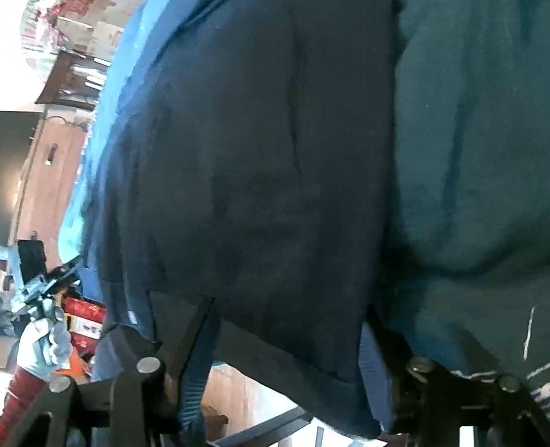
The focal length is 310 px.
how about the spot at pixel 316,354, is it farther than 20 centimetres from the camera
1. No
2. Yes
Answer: 1
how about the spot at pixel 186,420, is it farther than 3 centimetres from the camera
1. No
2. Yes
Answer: 2
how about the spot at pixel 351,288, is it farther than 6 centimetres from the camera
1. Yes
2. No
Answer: 1
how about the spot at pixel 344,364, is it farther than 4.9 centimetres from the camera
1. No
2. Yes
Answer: 2
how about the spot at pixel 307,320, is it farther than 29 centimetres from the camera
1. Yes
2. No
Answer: 2
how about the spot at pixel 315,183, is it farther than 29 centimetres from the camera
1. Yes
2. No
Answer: 2
